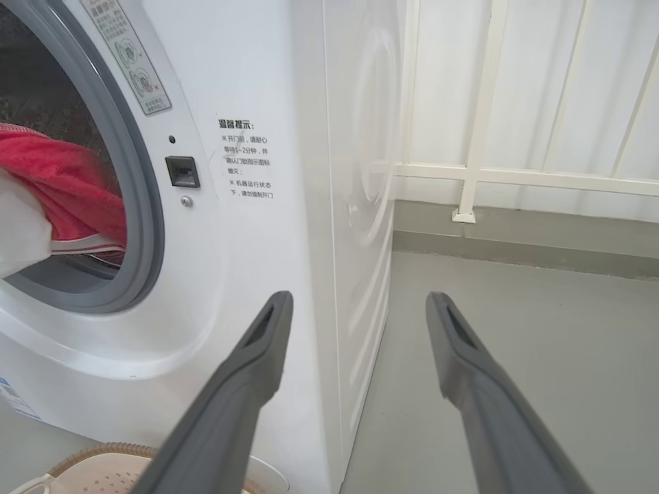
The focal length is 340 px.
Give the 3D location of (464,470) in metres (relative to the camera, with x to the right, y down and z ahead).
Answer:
(0.207, 0.345, 0.476)

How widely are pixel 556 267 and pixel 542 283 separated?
0.098 m

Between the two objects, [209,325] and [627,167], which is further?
[627,167]

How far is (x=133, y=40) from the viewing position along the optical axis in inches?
8.63

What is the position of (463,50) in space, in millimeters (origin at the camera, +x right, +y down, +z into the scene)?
(402, -590, 1026)

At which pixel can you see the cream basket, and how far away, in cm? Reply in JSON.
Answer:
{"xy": [94, 473], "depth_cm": 39.9}

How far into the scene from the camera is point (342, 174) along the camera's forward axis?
11.10 inches

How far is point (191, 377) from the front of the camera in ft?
1.123

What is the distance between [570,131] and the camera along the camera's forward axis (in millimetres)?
1017

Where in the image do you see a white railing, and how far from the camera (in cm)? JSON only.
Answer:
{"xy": [479, 138], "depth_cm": 100.5}

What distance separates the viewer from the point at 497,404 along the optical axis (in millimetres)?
63

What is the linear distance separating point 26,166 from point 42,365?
288 mm

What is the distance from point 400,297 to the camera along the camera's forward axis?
884 millimetres

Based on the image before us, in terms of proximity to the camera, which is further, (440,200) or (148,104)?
(440,200)

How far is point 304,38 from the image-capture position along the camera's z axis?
0.614 ft

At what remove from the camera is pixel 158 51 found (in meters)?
0.215

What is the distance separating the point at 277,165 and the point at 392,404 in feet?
1.762

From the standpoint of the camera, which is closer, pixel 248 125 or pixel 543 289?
pixel 248 125

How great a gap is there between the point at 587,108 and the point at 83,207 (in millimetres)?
1252
